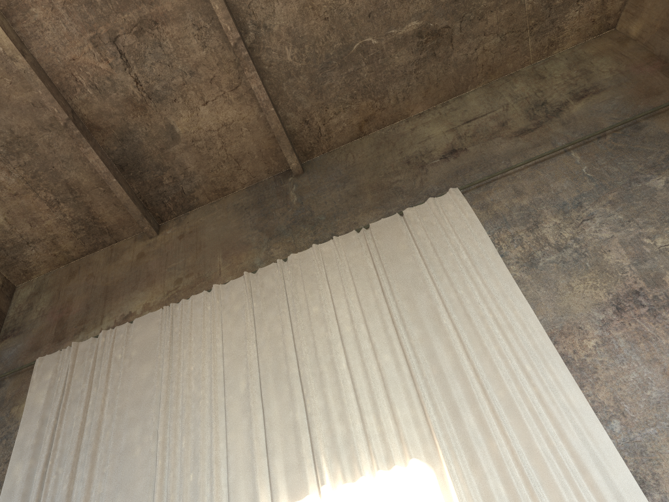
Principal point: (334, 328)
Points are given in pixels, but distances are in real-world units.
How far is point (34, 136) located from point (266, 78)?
4212mm

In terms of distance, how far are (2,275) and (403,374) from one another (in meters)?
9.36

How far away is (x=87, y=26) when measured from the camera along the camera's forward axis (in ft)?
29.8

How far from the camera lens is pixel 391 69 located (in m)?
10.4

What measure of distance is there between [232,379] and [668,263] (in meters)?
5.74

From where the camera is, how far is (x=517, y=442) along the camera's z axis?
19.7 feet

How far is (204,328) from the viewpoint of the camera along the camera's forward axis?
8.92 m

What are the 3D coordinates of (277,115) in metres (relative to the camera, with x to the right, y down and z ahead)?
(-1.02, -3.86, 10.39)

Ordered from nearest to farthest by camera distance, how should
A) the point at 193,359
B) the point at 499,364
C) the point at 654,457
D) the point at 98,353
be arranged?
1. the point at 654,457
2. the point at 499,364
3. the point at 193,359
4. the point at 98,353

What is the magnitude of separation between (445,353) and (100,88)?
7450mm

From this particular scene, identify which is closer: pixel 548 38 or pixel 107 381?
pixel 107 381

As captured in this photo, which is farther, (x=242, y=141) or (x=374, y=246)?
(x=242, y=141)

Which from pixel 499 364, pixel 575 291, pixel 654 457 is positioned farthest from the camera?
pixel 575 291

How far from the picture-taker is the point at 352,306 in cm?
806

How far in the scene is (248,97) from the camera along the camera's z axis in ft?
33.8

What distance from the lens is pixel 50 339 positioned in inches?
414

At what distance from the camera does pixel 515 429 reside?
6.10 meters

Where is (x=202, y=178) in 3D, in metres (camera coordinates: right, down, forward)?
(-2.58, -2.94, 11.25)

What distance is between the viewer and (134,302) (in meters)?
10.3

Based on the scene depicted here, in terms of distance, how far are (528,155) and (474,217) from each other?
1666mm

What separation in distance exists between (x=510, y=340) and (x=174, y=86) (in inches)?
285

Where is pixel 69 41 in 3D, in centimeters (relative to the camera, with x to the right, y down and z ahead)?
(-424, -460, 920)

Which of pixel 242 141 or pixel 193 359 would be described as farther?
pixel 242 141
